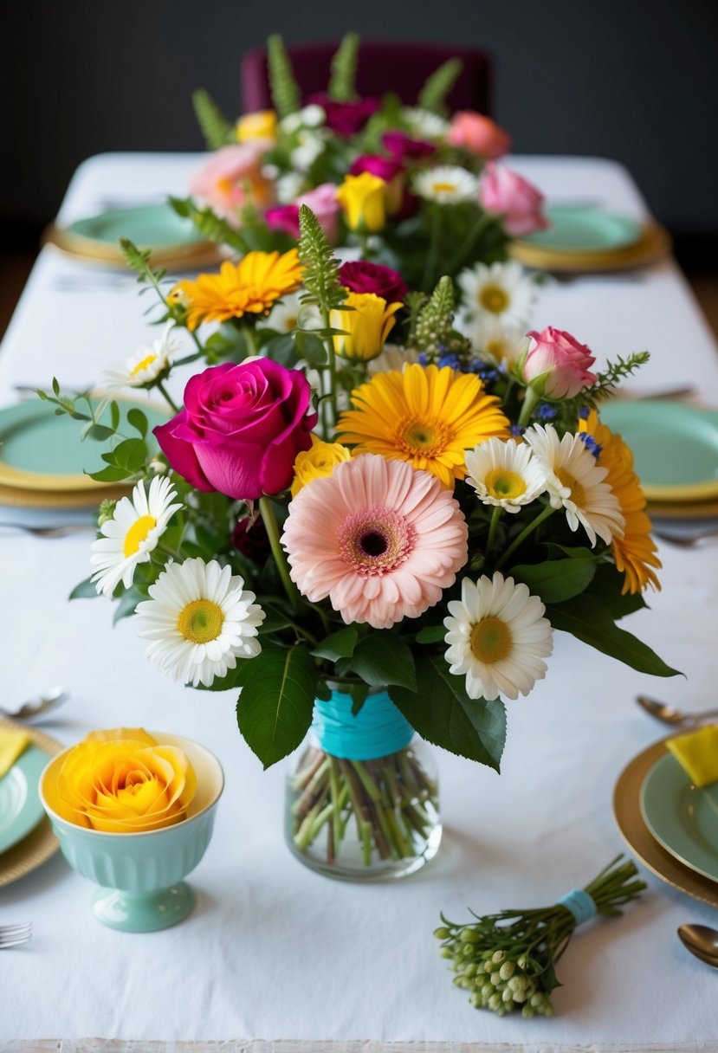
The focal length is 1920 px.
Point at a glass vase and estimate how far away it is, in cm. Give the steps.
Position in the image: (363, 792)
Edges: (348, 695), (370, 881)
Apparent span = √((370 - 348)² + (881 - 695)²) = 187 px
Real span ≈ 11.1 cm
Depth = focal length · real span / apparent span = 1920 · 11.1 / 187 = 114.0 cm
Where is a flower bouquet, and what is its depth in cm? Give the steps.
Position in the image: (366, 526)
Edges: (250, 253), (435, 848)
Apparent span = √((435 - 250)² + (848 - 253)²) = 623 px
Real span ≈ 33.4 cm
Depth = focal length · real span / apparent span = 1920 · 33.4 / 623 = 102.9 cm
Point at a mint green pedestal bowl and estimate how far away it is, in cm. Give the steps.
Position in the image: (143, 854)
Edges: (95, 915), (217, 761)
Apparent span = √((217 - 95)² + (915 - 761)²) = 196 px
Real span ≈ 10.9 cm
Depth = focal length · real span / apparent span = 1920 · 10.9 / 196 = 106.8 cm
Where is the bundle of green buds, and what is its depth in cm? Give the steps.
Position in the image: (528, 942)
Edges: (459, 987), (636, 873)
Apparent span = √((636 - 459)² + (987 - 873)²) = 211 px
Real span ≈ 11.7 cm
Depth = focal length · real span / apparent span = 1920 · 11.7 / 211 = 106.5 cm
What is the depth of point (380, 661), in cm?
101.4
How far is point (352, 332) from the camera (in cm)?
107.5
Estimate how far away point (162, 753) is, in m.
1.09
